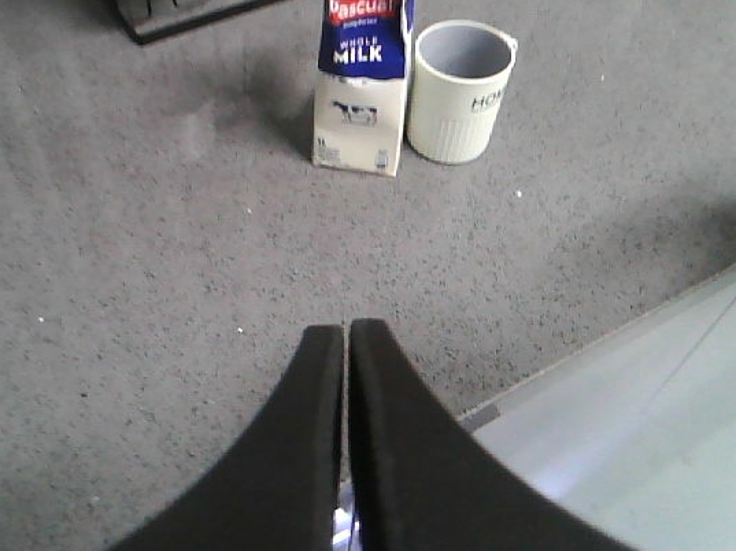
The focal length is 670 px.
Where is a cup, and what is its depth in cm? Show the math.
Position in the image: (465, 58)
Edge pixels: (430, 158), (475, 22)
Span in pixels = √((475 − 430)² + (158 − 22)²) = 143 px
Actual span ≈ 12.3 cm
Distance = focal length × actual span / span in pixels = 670 × 12.3 / 143 = 57.6 cm
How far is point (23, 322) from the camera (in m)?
0.478
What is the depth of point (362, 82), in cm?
50.7
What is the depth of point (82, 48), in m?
0.680
